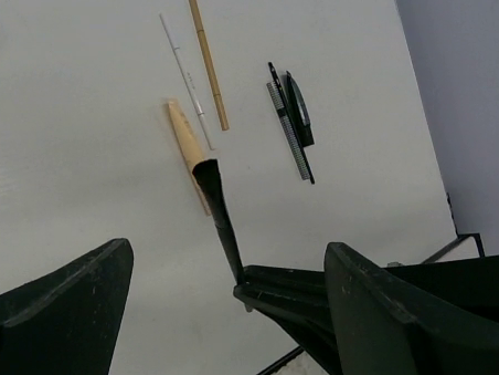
> how far do I still have to push forward to be even with the tan pencil seen at (184, 139)
(in centimeters) Number only.
24
> how far do I still have to push forward to be even with the thin tan stick seen at (208, 62)
(in centimeters) Number only.
34
> how far do I still have to push forward to be even with the thin white stick seen at (180, 65)
(in centimeters) Number only.
32
> how much left or right till im lined up with the thin tan stick seen at (208, 62)
(in centimeters) Number only. Positive means right.
-4
> Need the left-right offset of the thin white stick seen at (180, 65) wrt the fingertips. (in centimeters) Number only. Count right as positive.
-6
